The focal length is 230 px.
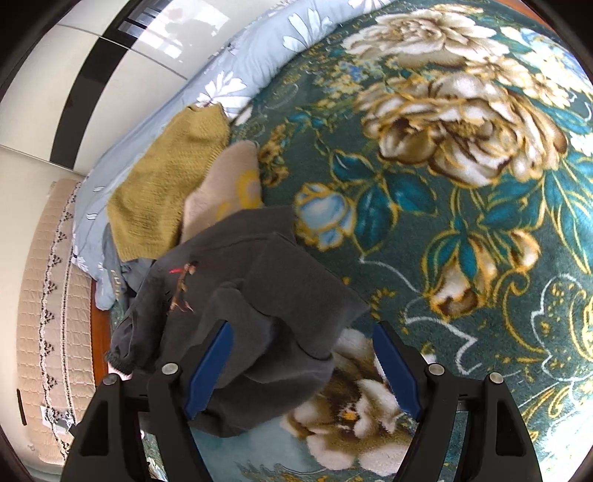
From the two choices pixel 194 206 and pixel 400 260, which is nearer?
pixel 400 260

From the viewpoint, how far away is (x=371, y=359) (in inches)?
6.70

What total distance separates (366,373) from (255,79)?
1.664 ft

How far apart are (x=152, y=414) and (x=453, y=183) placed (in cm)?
23.6

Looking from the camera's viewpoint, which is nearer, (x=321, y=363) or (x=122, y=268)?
(x=321, y=363)

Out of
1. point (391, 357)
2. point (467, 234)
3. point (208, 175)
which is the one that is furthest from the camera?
point (208, 175)

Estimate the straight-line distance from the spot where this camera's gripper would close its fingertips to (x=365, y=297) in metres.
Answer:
0.079

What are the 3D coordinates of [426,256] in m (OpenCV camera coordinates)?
(0.101, -0.003, 0.161)

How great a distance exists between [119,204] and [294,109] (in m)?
0.409

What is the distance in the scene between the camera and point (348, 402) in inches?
6.71

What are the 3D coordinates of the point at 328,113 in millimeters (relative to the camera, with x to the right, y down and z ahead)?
(38, -197, 258)

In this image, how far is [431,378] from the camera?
64mm

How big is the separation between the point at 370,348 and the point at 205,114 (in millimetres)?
506

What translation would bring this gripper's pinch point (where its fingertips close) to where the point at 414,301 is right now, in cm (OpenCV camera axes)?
(8.8, -0.4, 3.1)

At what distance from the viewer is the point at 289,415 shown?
200 mm

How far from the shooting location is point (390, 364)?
0.085m

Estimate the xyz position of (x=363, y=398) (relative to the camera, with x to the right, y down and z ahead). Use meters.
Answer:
(0.055, 0.119, 0.164)

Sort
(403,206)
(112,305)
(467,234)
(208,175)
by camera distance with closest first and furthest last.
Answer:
(467,234), (403,206), (208,175), (112,305)

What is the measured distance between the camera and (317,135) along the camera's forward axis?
0.260 meters

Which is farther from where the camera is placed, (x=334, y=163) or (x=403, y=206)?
(x=334, y=163)

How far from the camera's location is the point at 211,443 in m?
0.250

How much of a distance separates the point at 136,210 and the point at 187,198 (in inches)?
6.09

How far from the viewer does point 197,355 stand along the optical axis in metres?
0.080

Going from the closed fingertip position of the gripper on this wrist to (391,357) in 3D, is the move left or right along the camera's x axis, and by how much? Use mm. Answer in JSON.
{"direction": "right", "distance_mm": 38}

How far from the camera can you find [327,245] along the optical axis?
22.1cm

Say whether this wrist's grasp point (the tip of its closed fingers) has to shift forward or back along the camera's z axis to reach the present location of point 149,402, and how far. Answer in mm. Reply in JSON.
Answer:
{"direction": "back", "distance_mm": 78}

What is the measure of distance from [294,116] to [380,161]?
7.01 inches
